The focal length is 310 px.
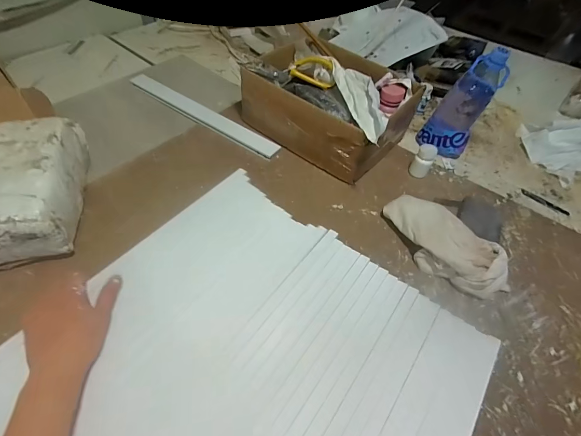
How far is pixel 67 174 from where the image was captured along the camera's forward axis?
0.486 m

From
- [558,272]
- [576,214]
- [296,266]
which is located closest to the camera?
[296,266]

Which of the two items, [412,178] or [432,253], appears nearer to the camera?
[432,253]

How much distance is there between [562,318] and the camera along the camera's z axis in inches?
18.81

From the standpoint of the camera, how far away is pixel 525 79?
1028 mm

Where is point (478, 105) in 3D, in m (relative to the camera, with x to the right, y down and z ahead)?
(0.391, -0.234, 0.645)

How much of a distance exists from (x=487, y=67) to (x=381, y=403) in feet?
2.020

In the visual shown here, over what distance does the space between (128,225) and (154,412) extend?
0.990 feet

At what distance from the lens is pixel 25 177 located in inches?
16.55

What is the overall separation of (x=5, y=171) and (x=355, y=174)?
556mm

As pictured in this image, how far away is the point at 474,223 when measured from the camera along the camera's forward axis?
560 millimetres

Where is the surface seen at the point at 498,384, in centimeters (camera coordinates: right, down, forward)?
(27.3, 21.8, 40.7)

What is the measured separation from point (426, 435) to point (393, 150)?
0.540 meters

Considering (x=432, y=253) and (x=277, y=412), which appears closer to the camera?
(x=277, y=412)

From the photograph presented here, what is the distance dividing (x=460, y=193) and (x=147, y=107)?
2.356 feet

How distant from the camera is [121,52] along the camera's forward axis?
0.874m

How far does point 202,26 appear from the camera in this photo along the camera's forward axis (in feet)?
3.362

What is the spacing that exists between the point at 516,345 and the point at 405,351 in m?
0.185

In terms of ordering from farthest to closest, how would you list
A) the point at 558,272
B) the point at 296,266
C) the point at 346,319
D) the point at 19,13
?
the point at 19,13
the point at 558,272
the point at 296,266
the point at 346,319

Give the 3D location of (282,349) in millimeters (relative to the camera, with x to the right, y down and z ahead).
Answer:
(-9, 161, 380)

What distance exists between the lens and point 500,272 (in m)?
0.468

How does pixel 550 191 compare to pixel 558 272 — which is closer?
pixel 558 272

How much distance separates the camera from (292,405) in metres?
0.345
